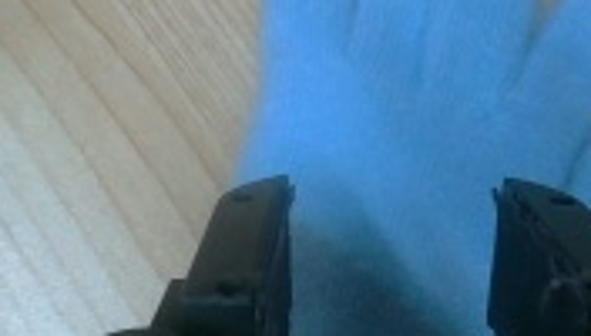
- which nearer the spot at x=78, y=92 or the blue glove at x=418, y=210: the blue glove at x=418, y=210
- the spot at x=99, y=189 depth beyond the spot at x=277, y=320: 60 mm
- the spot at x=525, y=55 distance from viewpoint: 130 mm
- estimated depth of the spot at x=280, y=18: 147 mm
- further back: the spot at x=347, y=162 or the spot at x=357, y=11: the spot at x=357, y=11
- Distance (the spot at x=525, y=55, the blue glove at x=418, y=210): 40 mm
